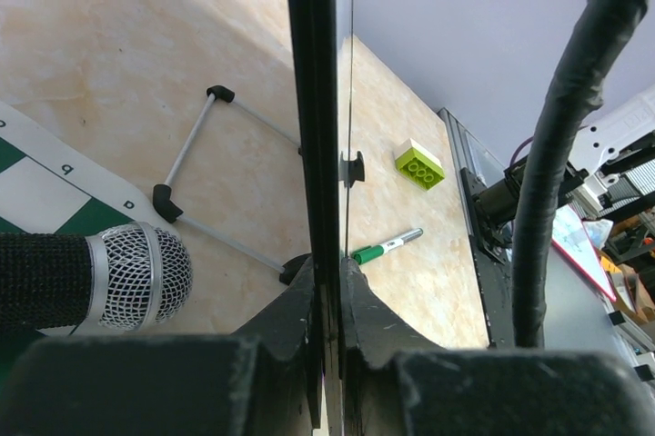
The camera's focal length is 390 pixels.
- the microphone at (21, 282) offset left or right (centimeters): left by 11.3
